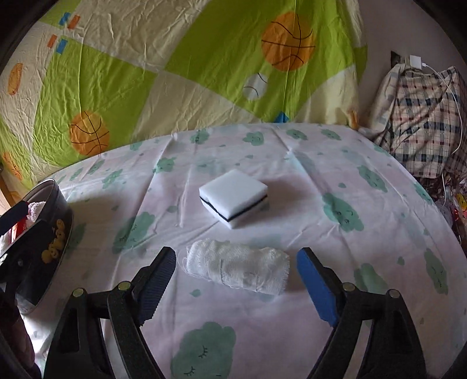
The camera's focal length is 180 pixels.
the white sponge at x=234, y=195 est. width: 62 mm.
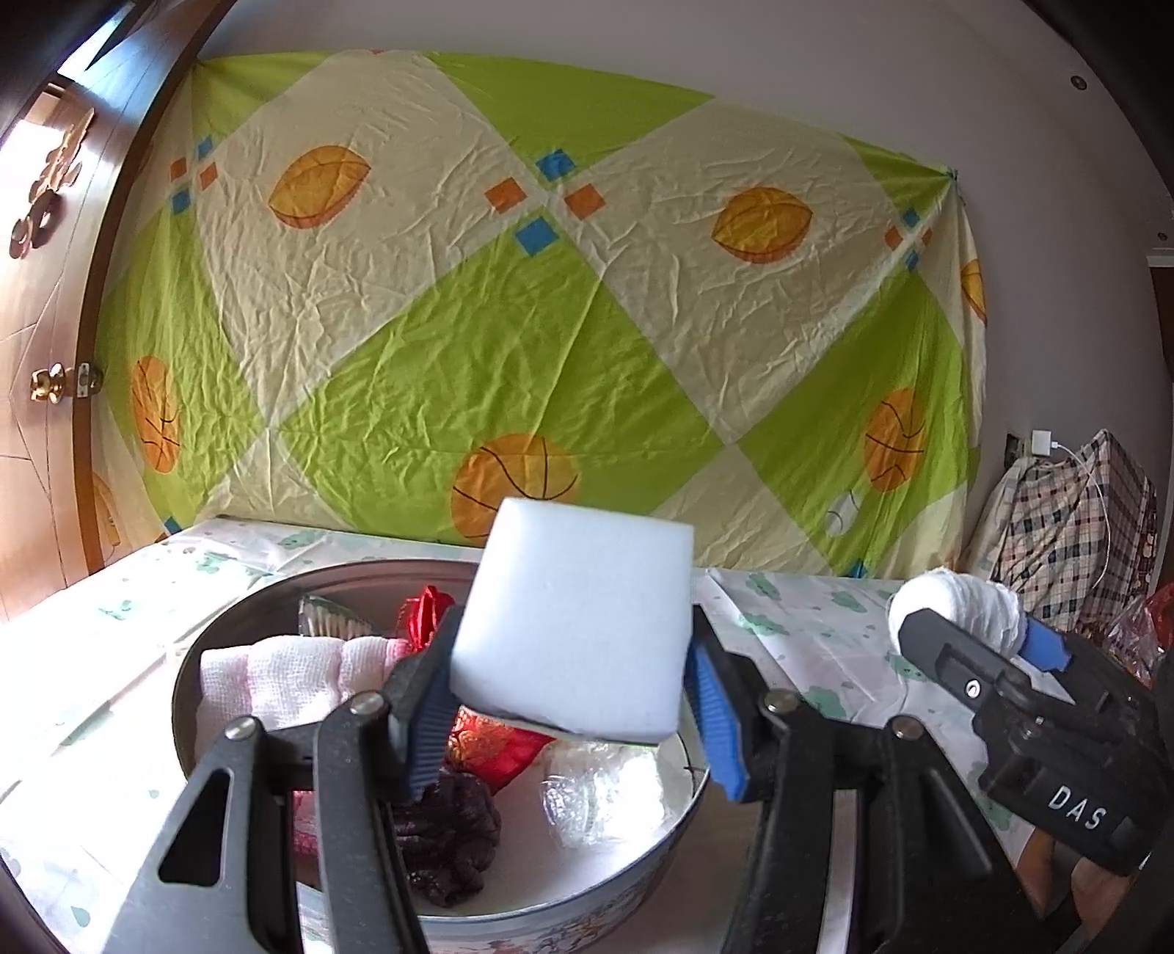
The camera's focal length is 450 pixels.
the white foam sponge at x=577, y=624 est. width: 53 mm.
